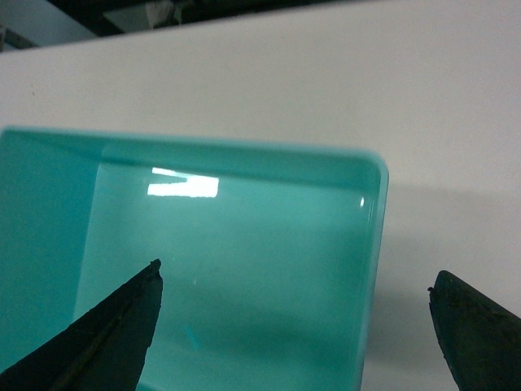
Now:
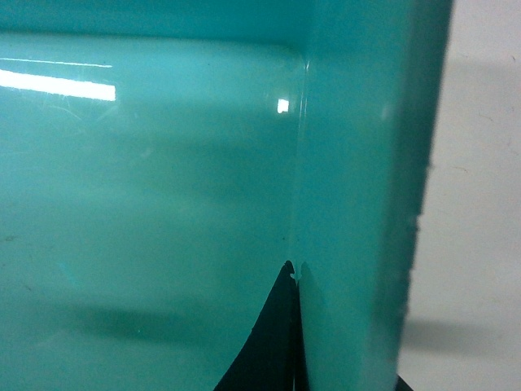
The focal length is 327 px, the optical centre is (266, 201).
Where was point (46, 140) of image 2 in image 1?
[252, 235]
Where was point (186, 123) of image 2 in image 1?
[318, 227]
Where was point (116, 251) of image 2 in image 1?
[281, 290]
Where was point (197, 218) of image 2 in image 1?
[323, 274]
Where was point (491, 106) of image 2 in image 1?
[475, 216]
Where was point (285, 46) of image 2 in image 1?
[365, 192]
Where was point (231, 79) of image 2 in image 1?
[340, 207]
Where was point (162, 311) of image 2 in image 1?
[303, 324]
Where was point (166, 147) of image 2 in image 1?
[308, 238]
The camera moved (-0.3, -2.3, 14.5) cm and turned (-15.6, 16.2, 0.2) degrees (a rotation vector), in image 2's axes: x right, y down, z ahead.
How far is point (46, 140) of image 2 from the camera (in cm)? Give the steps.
In image 1: (252, 235)
Lens distortion: small
Without the rotation = (252, 235) rotated by (15.6, -16.2, -0.2) degrees = (154, 144)
Parallax in x = 154 - 46 = 108 px
Pixels from centre = 154 - 266 = -112 px
Depth = (focal length × move right - pixels from centre × move ahead) / parallax = (327 × (-0.3) - (-112) × 14.5) / 108 = (-98.1 - (-1624)) / 108 = 1525.9 / 108 = 14.1 cm
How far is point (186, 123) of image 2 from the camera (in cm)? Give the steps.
In image 1: (318, 227)
Lens distortion: small
Without the rotation = (318, 227) rotated by (15.6, -16.2, -0.2) degrees = (224, 137)
Parallax in x = 224 - 186 = 38 px
Pixels from centre = 224 - 266 = -42 px
Depth = (focal length × move right - pixels from centre × move ahead) / parallax = (327 × (-0.3) - (-42) × 14.5) / 38 = (-98.1 - (-609)) / 38 = 510.9 / 38 = 13.4 cm
